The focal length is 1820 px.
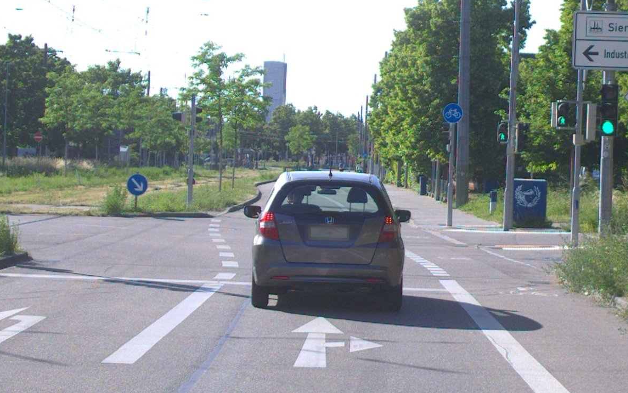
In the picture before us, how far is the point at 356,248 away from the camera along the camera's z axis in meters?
19.0

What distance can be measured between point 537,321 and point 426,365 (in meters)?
4.96

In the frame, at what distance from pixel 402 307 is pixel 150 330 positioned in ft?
11.2

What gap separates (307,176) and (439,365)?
5262 mm

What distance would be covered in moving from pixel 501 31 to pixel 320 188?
201ft

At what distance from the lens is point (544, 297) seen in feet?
75.8

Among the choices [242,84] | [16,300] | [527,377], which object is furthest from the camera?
[242,84]

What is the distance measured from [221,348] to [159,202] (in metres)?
36.6

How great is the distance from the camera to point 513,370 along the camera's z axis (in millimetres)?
14387

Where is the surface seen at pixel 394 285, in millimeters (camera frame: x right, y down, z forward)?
(839, 924, 18971)

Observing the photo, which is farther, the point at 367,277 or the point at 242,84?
the point at 242,84

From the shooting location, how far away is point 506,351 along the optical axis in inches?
629

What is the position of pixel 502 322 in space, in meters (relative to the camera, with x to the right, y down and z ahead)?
(1.98, 1.31, 19.01)

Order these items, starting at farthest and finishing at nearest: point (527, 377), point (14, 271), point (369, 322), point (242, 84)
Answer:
point (242, 84), point (14, 271), point (369, 322), point (527, 377)

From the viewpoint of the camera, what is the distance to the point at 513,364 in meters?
14.9

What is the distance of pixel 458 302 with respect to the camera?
2198 centimetres

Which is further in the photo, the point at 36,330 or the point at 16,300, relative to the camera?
the point at 16,300

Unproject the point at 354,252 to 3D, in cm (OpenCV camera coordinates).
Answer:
(42, 58, 1884)

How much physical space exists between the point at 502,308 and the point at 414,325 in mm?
3176

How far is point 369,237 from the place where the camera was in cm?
1881

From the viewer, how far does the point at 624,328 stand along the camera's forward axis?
61.3 feet

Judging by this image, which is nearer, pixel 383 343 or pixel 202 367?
pixel 202 367

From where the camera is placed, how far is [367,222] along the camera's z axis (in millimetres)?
19041
